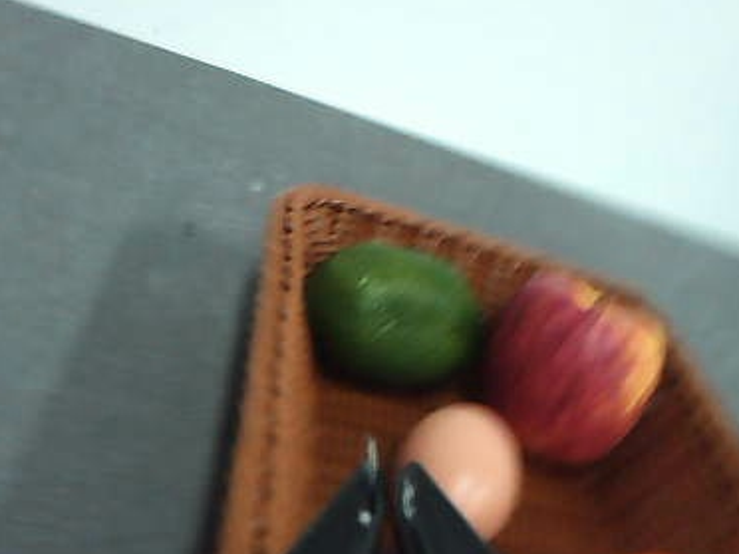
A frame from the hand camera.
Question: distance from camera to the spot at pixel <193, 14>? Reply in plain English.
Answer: The depth is 27.4 inches.

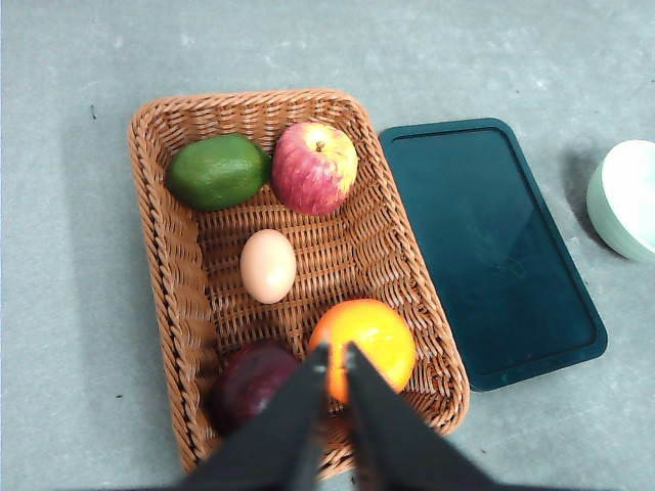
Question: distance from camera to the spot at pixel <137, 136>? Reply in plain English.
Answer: The depth is 13.8 inches.

